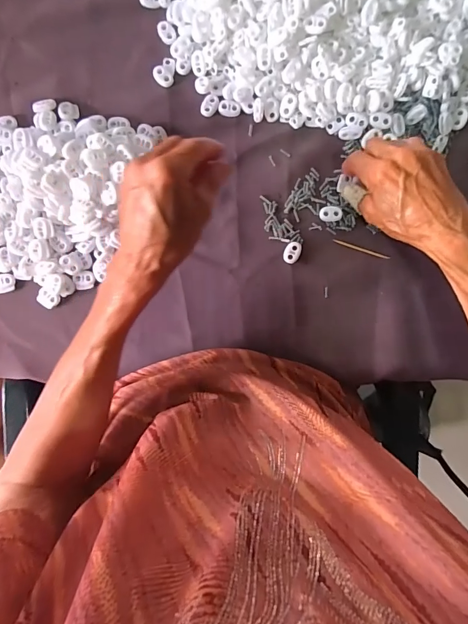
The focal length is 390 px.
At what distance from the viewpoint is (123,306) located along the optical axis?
0.28 meters

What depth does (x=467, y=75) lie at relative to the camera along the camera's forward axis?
1.250ft

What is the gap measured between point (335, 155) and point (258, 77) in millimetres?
110

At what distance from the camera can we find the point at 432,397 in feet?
3.14

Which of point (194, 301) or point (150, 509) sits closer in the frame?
point (150, 509)

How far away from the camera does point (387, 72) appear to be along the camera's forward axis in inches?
14.25

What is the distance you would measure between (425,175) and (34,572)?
37.5cm

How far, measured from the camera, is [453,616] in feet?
0.66

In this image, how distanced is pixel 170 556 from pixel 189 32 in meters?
0.43

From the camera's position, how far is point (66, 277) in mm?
380

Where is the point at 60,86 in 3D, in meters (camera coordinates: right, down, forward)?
(-0.174, -0.226, 0.361)

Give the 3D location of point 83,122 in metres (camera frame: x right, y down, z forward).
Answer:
(-0.148, -0.186, 0.357)

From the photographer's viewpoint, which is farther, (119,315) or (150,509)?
(119,315)

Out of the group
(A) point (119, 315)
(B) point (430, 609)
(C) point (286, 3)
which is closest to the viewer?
(B) point (430, 609)

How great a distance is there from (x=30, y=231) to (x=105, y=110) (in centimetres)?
14.2

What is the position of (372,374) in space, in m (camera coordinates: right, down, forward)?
(0.146, 0.064, 0.424)

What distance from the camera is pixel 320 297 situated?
412mm

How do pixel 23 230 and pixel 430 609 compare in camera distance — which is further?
pixel 23 230

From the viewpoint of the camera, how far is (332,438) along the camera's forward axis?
29.7cm

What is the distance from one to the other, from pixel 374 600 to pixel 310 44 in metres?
0.42

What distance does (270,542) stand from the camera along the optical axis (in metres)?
0.23

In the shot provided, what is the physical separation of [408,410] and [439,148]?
66.7 centimetres

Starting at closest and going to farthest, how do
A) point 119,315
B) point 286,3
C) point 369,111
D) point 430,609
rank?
1. point 430,609
2. point 119,315
3. point 286,3
4. point 369,111
